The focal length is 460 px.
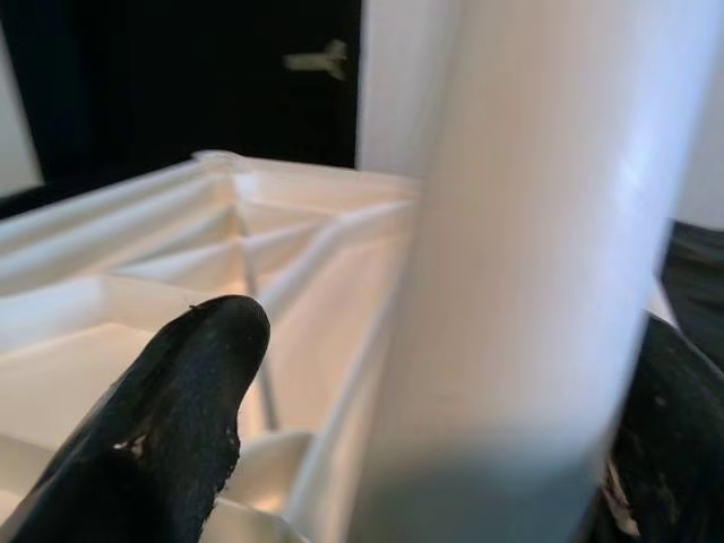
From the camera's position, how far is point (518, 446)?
61 millimetres

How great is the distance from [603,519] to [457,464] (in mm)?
24

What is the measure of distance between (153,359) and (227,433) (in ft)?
0.06

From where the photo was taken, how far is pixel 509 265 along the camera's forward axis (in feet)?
0.20

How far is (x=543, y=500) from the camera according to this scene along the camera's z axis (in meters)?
0.06

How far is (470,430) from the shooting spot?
2.39 inches

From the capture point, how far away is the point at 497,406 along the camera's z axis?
0.198ft

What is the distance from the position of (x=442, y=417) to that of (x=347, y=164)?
721 millimetres

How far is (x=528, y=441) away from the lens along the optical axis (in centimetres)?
6.1

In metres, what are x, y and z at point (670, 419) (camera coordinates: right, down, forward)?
(0.041, 0.021, 0.061)

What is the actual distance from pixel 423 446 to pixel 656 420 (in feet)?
0.11

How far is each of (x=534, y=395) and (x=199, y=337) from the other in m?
0.05

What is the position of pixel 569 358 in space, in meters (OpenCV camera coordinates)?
(0.028, 0.012, 0.061)

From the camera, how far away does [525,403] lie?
2.39 inches

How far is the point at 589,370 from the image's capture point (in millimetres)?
62

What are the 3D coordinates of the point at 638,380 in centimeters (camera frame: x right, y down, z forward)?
(3.9, 1.6, 6.5)

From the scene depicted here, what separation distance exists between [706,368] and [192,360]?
0.240 feet

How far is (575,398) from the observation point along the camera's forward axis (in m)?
0.06
